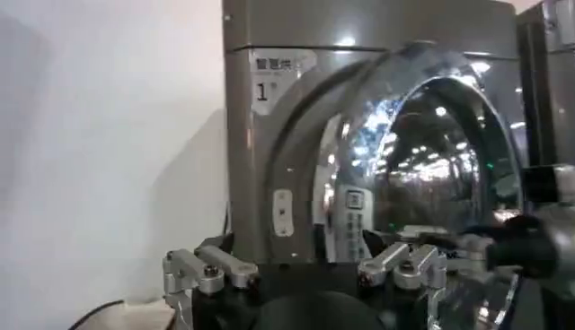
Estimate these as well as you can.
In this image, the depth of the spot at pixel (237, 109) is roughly 53.9cm.
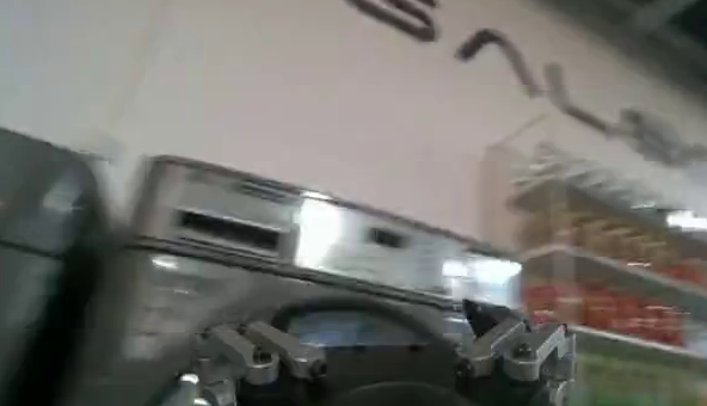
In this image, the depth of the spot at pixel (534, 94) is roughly 257.3cm.
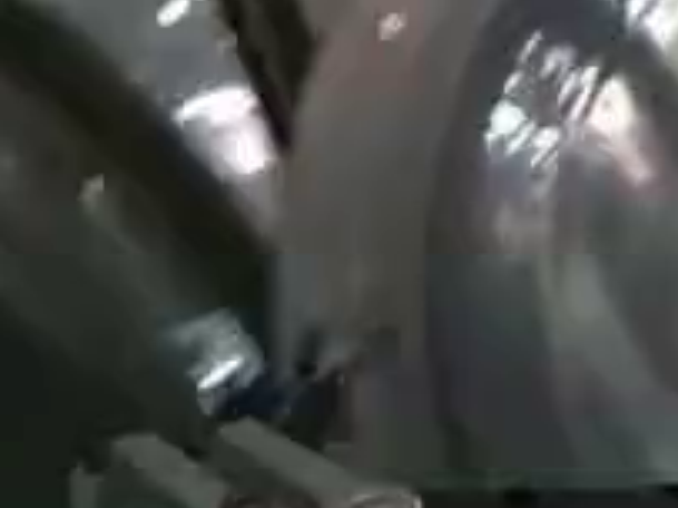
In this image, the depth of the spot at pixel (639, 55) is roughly 49.1cm.
